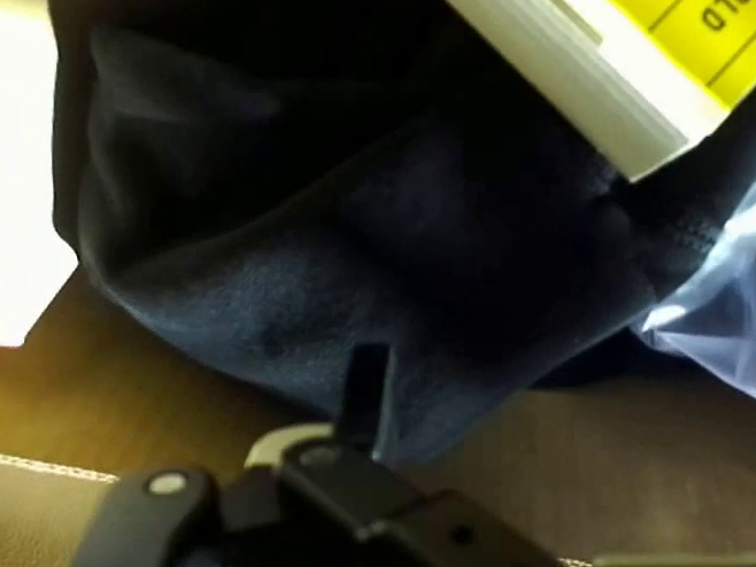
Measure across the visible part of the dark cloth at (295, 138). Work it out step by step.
Actual span ≈ 18.2 cm
Edge pixels: (54, 23), (647, 307)
Span in the image = √((647 - 54)² + (307 - 23)²) = 657 px
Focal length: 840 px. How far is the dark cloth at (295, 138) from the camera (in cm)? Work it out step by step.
Depth = focal length · actual span / span in the image = 840 · 18.2 / 657 = 23.3 cm
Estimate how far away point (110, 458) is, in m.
0.236
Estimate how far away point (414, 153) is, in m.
0.216
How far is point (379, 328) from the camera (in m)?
0.222
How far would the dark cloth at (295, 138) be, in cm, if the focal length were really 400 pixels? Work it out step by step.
Depth = focal length · actual span / span in the image = 400 · 18.2 / 657 = 11.1 cm
